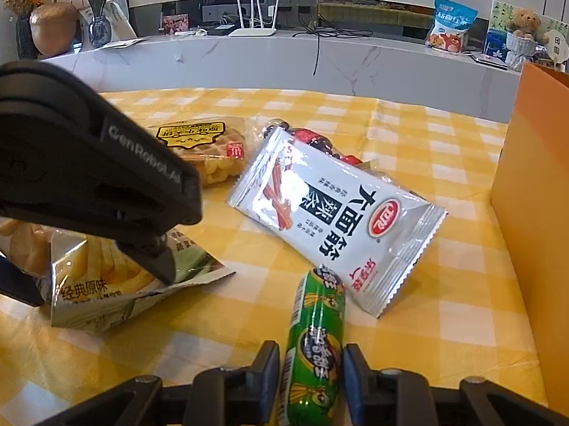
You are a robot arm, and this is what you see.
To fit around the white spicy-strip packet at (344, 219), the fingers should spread 6 centimeters.
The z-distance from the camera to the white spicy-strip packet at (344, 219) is 21 centimeters.
